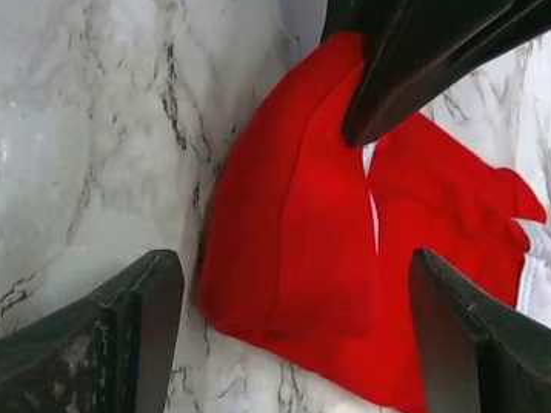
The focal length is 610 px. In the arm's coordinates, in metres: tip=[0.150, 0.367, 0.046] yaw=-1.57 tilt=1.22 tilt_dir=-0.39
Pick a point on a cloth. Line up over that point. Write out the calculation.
Cloth: pixel (319, 227)
Spot straight below the gripper: (273, 267)
Error right in the image: about 0.013 m
Error up in the image: about 0.010 m
Image right, in the arm's axes = (cos(yaw), sin(yaw)) = (cos(-1.57), sin(-1.57)) = (0.001, -1.000)
Image up, in the arm's axes = (-sin(yaw), cos(yaw)) = (1.000, 0.001)
Move = error right * image right + error up * image up = 0.013 * (0.001, -1.000) + 0.010 * (1.000, 0.001) = (0.010, -0.013) m
New position = tip + move = (0.150, 0.367) + (0.010, -0.013) = (0.160, 0.354) m
Length of the move = sqrt(0.010^2 + (-0.013)^2) = 0.016 m
Already lined up (within 0.02 m)? 0.016 < 0.02, so yes
